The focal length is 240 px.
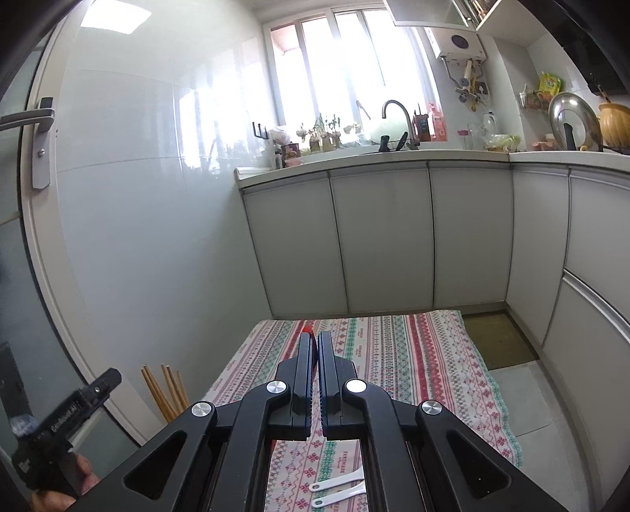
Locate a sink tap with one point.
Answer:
[410,123]

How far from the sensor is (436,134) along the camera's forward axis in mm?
1199

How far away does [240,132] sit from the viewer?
1.006 metres

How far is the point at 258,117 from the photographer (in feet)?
3.892

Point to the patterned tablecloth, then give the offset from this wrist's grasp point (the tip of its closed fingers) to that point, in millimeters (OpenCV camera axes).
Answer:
(413,355), offset (218, 140, 367)

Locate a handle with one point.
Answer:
(39, 117)

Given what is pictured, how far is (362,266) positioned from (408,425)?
3.291 ft

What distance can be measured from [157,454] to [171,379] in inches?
10.38

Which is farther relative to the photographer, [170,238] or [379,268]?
[379,268]

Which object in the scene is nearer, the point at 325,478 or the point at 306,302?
the point at 325,478

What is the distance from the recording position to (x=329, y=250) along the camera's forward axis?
3.446 ft

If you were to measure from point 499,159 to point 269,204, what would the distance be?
1.033m

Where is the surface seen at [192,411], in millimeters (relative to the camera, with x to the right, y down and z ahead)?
(-40, 44, 63)

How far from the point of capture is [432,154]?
782mm

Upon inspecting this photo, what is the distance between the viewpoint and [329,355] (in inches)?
3.97

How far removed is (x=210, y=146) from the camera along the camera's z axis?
794mm

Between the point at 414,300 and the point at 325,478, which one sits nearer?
the point at 325,478

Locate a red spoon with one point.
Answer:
[309, 329]

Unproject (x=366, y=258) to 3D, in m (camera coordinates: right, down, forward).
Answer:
(0.215, -0.079, 1.026)

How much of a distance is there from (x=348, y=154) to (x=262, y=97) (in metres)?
0.690

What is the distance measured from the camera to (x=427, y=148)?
123.5cm
